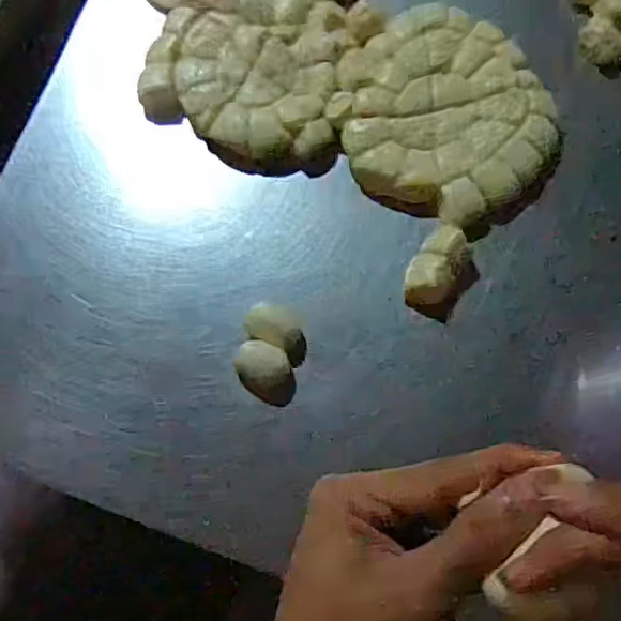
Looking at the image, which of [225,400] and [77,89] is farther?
[77,89]

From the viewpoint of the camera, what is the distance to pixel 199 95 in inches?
24.50

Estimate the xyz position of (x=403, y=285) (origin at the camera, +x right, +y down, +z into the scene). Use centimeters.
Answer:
(8.4, -2.1, 56.7)

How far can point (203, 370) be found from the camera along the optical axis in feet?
1.768

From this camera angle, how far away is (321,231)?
1.951ft

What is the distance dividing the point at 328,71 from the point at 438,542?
0.510 meters

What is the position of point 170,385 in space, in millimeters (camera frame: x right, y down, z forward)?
(-119, 65, 531)

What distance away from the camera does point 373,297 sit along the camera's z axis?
57.3cm

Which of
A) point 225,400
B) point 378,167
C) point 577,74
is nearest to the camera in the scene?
point 225,400

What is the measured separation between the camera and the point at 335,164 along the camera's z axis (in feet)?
2.011

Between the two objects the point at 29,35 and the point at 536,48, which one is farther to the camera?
the point at 536,48

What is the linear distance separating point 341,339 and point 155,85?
30.9cm

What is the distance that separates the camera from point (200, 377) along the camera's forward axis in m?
0.537

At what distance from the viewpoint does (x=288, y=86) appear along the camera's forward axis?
0.616 meters

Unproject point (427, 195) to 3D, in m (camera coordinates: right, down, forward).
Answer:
(0.108, -0.104, 0.584)

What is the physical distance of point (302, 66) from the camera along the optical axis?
623mm

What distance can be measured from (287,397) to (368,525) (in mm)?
315

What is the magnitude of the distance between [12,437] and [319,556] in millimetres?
339

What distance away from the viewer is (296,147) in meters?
0.605

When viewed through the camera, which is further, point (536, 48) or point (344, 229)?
point (536, 48)

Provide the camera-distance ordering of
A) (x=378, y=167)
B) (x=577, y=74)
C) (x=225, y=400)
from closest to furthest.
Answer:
1. (x=225, y=400)
2. (x=378, y=167)
3. (x=577, y=74)

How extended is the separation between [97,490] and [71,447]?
0.134 feet

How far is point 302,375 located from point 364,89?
0.917 feet
